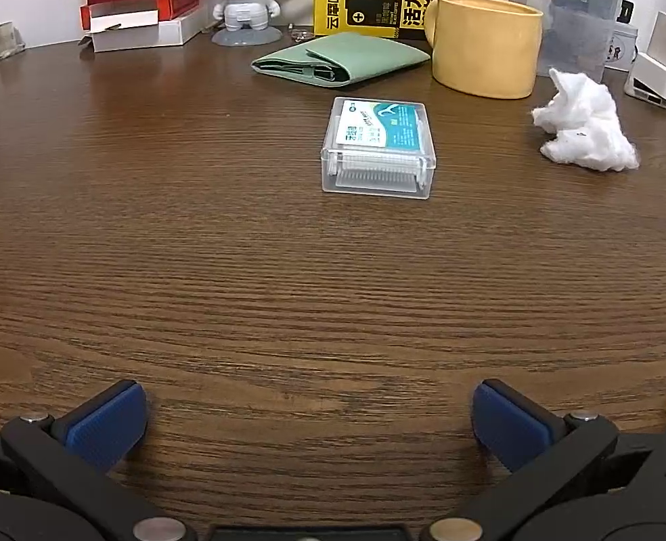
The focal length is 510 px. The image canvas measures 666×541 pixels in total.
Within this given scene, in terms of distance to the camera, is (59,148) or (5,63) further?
(5,63)

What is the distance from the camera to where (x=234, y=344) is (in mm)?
180

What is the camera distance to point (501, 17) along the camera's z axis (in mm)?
356

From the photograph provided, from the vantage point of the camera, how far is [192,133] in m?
0.326

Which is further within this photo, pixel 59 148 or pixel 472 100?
pixel 472 100

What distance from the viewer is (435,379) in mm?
171

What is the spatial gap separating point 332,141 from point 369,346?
121mm

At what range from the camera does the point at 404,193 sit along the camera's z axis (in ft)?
0.860

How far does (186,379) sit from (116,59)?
0.470 meters

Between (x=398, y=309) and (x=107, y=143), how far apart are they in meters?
0.236

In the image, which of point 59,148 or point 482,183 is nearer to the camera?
point 482,183

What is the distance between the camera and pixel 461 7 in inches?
14.34

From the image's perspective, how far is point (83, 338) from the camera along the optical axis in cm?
17.8

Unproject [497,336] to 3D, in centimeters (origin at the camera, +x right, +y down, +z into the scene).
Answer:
(6.3, 2.5, 18.7)

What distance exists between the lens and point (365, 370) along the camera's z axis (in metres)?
0.173

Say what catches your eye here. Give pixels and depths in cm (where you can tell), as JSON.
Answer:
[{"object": "clear plastic container", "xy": [576, 18]}, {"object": "folded green cloth", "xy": [343, 62], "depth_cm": 38.7}, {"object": "yellow mug", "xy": [488, 45], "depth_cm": 37.3}, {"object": "round wooden table", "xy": [227, 277], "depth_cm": 20.9}]

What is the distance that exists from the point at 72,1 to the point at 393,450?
0.737 m

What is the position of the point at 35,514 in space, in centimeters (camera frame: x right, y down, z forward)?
(-4.0, 3.4, 5.5)
